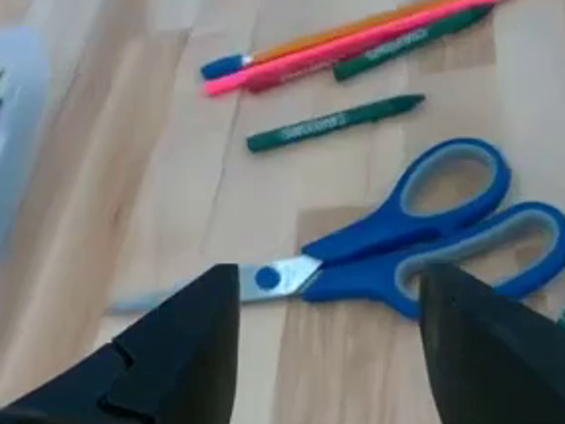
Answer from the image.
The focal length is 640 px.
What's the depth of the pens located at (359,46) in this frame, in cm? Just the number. 33.3
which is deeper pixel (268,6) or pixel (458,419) pixel (268,6)
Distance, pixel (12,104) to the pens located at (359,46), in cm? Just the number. 19.7
